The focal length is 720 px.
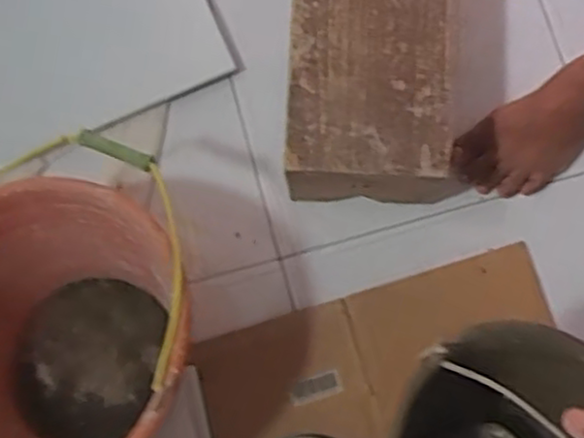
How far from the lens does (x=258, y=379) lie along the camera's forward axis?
80.6 cm

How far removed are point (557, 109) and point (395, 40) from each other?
21.7 centimetres

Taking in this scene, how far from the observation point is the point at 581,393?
556 mm

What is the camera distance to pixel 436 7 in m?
0.741

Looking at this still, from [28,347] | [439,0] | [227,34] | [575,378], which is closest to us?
[575,378]

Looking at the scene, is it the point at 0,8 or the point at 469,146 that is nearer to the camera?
the point at 469,146

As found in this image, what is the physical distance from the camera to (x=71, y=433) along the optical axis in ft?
2.573

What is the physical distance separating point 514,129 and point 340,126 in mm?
238

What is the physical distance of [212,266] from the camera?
2.722ft

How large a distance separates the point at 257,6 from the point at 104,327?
435 mm

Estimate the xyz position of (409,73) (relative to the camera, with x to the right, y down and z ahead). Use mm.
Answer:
(121, -149, 728)

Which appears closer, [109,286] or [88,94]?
[109,286]

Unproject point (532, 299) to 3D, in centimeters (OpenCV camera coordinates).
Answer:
(28.0, 9.4, 82.3)

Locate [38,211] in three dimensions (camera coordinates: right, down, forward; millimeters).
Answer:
(-238, -7, 697)

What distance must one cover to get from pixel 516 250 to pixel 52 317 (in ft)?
1.768

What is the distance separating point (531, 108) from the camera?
82.2 centimetres

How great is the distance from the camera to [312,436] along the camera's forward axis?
0.790m

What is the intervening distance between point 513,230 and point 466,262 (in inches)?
2.81

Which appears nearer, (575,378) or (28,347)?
(575,378)

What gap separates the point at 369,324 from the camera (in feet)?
2.700

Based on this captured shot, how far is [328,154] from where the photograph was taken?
71.6cm

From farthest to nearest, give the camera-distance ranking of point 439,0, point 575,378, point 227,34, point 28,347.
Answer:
point 227,34 > point 28,347 > point 439,0 > point 575,378

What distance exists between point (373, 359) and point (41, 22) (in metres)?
0.607
